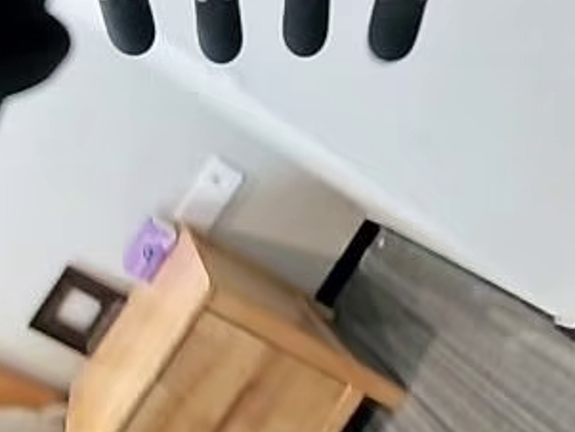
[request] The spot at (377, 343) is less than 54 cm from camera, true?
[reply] no
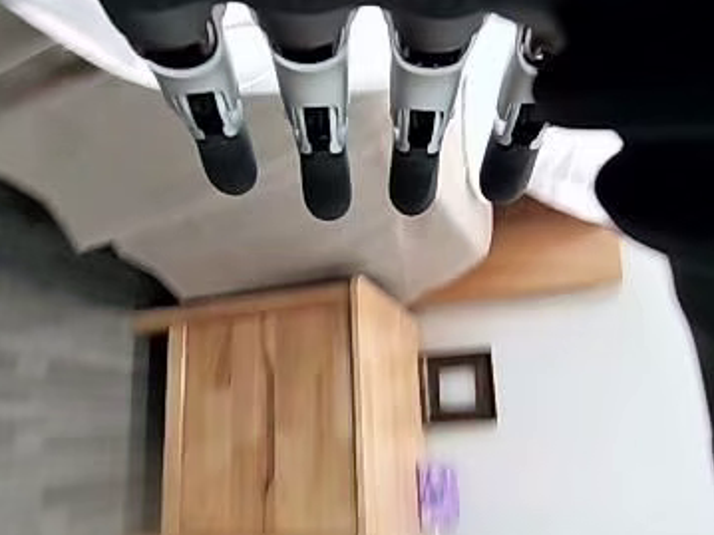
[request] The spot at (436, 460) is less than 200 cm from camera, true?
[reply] yes
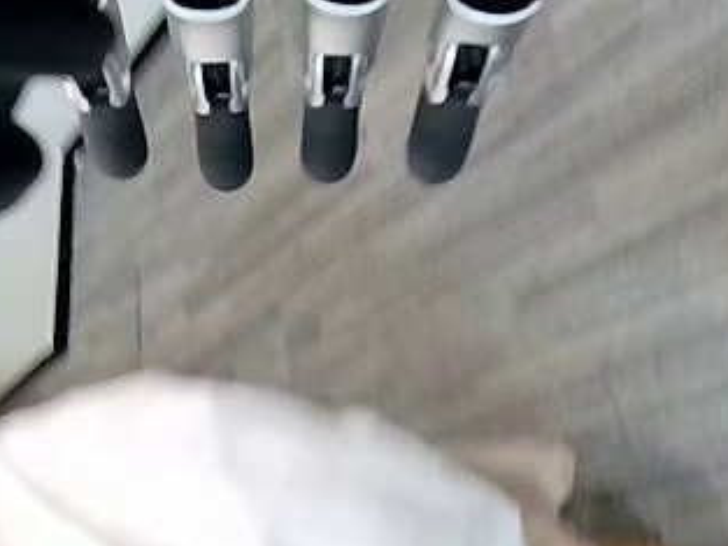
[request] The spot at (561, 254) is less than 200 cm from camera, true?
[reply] yes
